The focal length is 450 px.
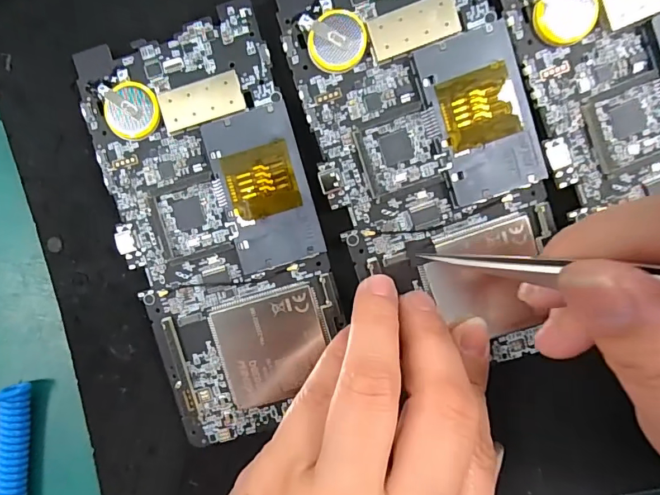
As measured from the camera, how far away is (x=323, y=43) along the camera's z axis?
0.533 feet

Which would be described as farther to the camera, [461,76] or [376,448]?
[461,76]

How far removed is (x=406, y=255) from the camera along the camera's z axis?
0.175 metres

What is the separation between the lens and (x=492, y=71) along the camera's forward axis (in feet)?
0.555

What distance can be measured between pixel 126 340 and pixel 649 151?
0.208 meters

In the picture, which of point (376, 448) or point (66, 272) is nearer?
point (376, 448)

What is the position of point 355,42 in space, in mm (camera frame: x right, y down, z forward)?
(8, -71, 164)

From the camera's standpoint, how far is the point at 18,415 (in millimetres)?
169

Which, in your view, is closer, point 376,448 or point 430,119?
point 376,448

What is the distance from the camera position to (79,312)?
6.77 inches

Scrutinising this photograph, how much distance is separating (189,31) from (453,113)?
99 millimetres

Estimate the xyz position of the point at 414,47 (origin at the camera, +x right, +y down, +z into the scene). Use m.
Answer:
(0.028, -0.069, 0.166)

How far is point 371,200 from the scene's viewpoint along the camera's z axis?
17.2 cm

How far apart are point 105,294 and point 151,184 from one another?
0.051 metres

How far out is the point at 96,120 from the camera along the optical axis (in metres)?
0.158

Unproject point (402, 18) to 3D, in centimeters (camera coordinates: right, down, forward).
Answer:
(2.3, -7.9, 16.4)

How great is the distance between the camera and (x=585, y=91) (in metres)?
0.176

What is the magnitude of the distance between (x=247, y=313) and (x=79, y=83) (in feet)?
0.348

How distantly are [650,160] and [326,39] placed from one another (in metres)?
0.122

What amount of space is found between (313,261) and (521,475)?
117mm

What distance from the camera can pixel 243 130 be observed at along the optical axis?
0.162 metres
